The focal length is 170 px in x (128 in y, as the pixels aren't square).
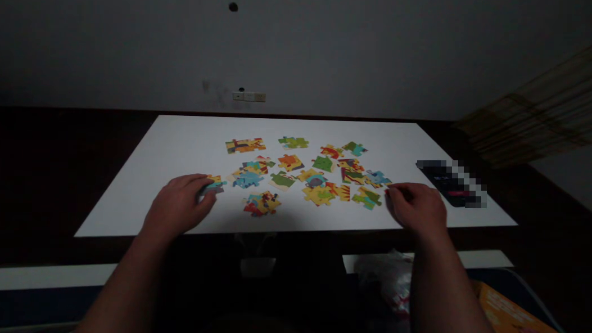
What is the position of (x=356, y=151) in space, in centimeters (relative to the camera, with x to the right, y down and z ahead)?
(17.0, -5.6, 52.8)

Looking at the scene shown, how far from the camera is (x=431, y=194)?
1.331 feet

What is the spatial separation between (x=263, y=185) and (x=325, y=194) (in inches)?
5.68

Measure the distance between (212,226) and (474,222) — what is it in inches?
22.05

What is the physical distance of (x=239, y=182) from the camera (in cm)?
38.9

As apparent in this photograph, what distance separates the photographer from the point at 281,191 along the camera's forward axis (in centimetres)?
39.7

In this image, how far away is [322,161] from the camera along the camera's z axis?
0.48 meters

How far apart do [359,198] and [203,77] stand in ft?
4.61

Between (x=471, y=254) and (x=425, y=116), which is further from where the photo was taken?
(x=425, y=116)

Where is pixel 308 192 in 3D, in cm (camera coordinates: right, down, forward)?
(2.5, 7.8, 40.9)

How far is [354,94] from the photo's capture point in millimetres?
1483

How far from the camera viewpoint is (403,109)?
1.59 m

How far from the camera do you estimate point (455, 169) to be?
518 mm

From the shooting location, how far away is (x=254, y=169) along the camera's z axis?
0.42 meters

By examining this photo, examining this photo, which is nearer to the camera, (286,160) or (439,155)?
(286,160)

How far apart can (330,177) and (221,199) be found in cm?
26.3

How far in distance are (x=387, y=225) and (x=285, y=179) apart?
0.805ft

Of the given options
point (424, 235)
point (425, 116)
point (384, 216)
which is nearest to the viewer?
point (424, 235)

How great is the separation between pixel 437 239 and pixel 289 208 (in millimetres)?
269

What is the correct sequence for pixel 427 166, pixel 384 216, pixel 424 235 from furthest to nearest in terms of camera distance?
pixel 427 166 > pixel 384 216 > pixel 424 235

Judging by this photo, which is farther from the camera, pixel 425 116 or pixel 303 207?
pixel 425 116

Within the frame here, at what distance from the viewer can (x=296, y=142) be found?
0.50 m

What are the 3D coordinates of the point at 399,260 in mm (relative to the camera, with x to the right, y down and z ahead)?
(302, 371, 587)
